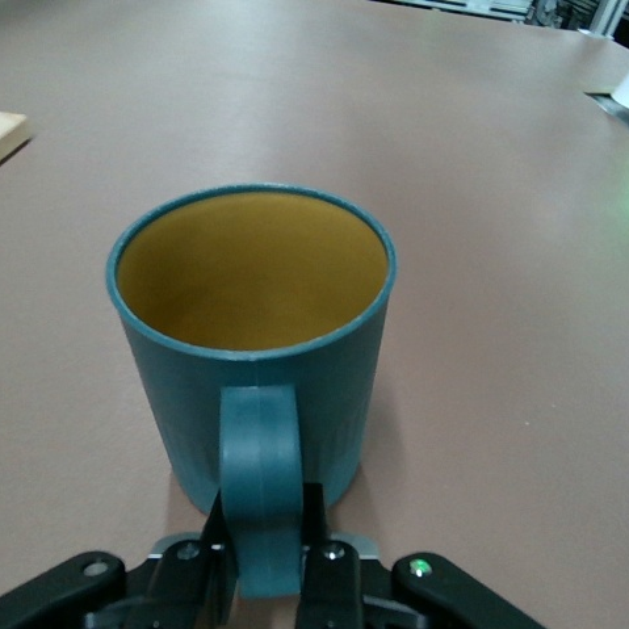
Input: I need the width of the cup.
Output: Roughly 6.8 centimetres.
Input: i need the depth for the cup
Output: 18.4 centimetres.
Input: What is the longest measurement of the cup?
Output: close to 11.3 centimetres
